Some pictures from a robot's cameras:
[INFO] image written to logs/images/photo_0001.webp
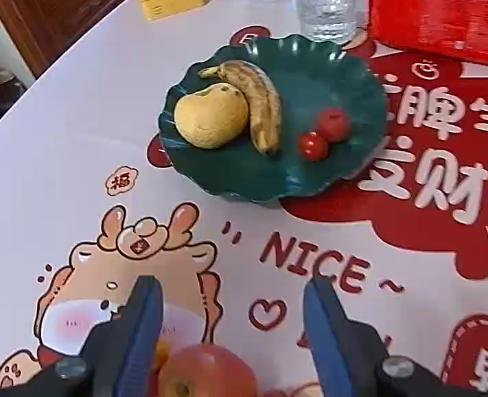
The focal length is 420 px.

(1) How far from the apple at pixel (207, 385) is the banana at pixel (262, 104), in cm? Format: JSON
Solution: {"result_cm": 27.1}
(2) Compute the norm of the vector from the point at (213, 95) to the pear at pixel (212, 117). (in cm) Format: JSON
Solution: {"result_cm": 2.3}
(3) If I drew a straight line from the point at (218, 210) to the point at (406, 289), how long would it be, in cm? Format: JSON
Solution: {"result_cm": 18.8}
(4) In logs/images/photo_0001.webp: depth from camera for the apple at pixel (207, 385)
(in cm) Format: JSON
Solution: {"result_cm": 25.4}
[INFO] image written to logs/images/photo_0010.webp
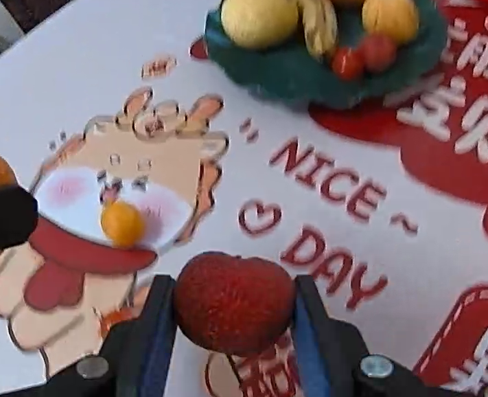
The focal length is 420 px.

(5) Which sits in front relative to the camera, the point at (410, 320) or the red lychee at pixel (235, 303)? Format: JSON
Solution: {"result": "red lychee at pixel (235, 303)"}
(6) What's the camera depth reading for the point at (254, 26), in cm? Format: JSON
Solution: {"result_cm": 36.1}
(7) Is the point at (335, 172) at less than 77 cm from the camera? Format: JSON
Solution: {"result": true}
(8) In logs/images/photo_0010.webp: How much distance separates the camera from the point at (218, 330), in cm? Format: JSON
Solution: {"result_cm": 10.3}
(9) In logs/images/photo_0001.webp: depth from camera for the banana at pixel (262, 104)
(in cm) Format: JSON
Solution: {"result_cm": 41.1}
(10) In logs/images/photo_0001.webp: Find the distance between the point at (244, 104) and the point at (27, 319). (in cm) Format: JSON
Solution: {"result_cm": 30.6}
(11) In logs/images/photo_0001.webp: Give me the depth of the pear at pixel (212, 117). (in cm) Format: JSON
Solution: {"result_cm": 39.5}
